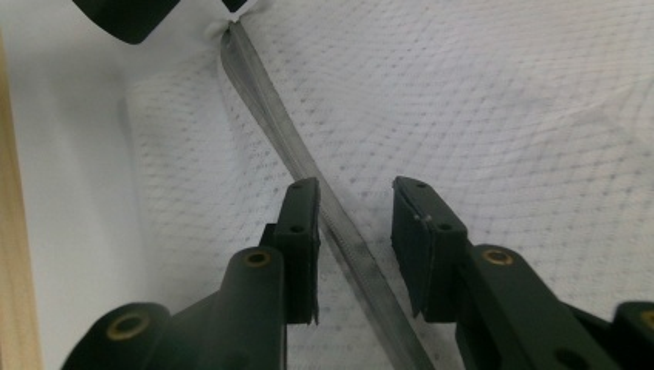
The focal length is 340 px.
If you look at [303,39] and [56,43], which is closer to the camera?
[303,39]

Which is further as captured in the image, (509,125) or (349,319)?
(509,125)

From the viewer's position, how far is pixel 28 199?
0.160 meters

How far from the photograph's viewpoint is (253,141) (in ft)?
0.493

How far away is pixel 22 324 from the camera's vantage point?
0.429ft

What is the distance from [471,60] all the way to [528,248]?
94 mm

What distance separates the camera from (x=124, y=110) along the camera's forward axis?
179 millimetres

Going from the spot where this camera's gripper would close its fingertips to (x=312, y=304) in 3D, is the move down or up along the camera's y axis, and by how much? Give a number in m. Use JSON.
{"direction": "down", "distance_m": 0.021}

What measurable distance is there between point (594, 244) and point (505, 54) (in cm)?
9.6

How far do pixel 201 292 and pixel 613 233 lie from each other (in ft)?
0.467

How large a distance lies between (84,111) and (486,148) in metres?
0.207

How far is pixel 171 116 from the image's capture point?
0.550ft

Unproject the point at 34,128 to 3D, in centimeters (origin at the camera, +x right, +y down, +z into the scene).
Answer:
(-16.1, -3.1, 18.4)

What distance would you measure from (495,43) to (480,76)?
2.4cm

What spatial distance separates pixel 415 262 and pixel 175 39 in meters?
0.198

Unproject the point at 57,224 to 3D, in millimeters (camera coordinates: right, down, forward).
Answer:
(-122, 18, 150)

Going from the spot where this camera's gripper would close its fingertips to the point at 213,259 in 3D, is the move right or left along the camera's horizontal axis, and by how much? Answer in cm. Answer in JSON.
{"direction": "left", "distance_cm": 5.2}

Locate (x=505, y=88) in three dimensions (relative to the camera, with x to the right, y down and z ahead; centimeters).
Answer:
(8.1, -4.4, 15.1)

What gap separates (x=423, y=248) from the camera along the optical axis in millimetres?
75

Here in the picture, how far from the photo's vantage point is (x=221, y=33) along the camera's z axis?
19.3cm

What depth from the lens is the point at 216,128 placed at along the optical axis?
0.534 ft

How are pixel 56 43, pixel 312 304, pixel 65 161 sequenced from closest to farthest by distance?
pixel 312 304
pixel 65 161
pixel 56 43

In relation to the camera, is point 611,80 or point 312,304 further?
point 611,80

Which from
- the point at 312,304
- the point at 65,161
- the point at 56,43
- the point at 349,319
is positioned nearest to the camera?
the point at 312,304

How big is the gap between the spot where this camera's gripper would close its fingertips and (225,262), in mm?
50

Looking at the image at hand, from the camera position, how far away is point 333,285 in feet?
0.382

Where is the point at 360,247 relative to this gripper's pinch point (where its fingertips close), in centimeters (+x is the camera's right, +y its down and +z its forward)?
(0.3, 1.5, 0.5)
